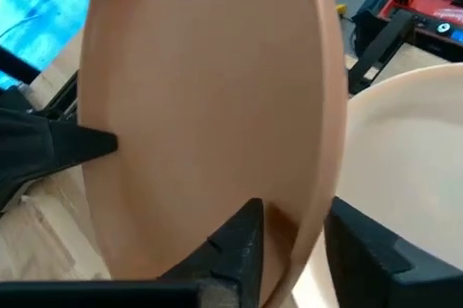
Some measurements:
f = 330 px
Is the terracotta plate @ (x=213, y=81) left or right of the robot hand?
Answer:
left
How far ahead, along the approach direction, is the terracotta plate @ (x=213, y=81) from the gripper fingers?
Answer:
2.1 in
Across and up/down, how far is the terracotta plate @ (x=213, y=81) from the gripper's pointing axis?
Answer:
1.3 in to the left; 1.4 in up
